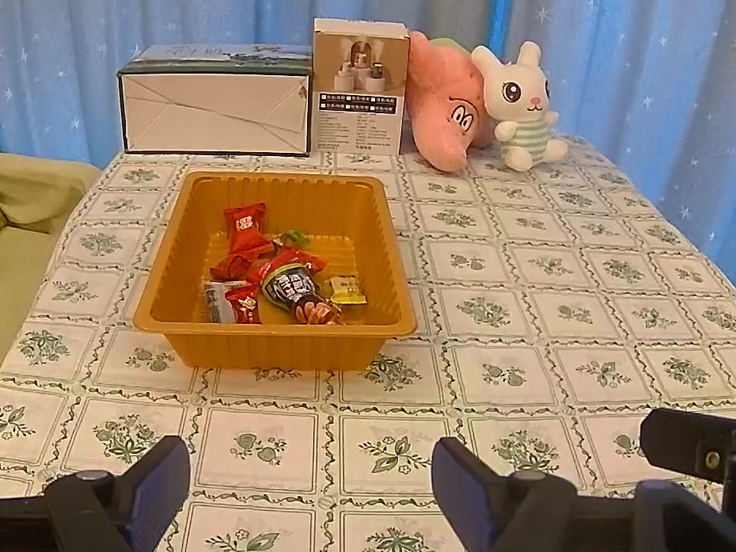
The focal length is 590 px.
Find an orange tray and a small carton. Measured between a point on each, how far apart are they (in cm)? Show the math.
Orange tray: pixel (341, 212), depth ≈ 64.8 cm
Small carton: pixel (358, 59), depth ≈ 77.0 cm
Difference across the image ≈ 24.1 cm
Depth difference = 77.0 − 64.8 = 12.2 cm
Distance = √(difference across the image² + depth difference²) = √(24.1² + 12.2²) = 27.0 cm
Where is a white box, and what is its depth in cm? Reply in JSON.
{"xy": [191, 98], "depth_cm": 78.2}
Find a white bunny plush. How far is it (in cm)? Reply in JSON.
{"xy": [517, 91], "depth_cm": 77.0}
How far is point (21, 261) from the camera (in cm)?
119.4
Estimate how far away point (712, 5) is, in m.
0.803
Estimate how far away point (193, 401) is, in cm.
45.5
